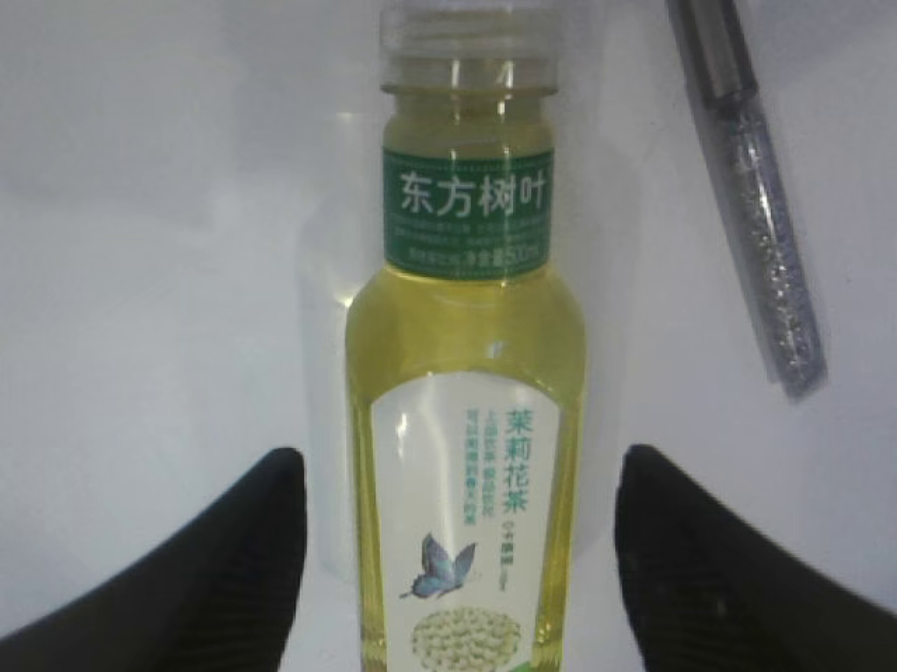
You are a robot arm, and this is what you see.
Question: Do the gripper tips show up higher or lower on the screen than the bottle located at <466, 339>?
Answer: Lower

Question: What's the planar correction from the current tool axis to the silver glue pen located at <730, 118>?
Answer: 7.1 centimeters right; 5.5 centimeters up

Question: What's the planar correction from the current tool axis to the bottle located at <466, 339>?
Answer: 0.1 centimeters right; 1.1 centimeters up

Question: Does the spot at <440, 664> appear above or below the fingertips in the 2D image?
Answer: Below

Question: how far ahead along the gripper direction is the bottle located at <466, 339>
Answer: About 4.2 centimeters

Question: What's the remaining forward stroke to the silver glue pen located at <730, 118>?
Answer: About 8.9 centimeters

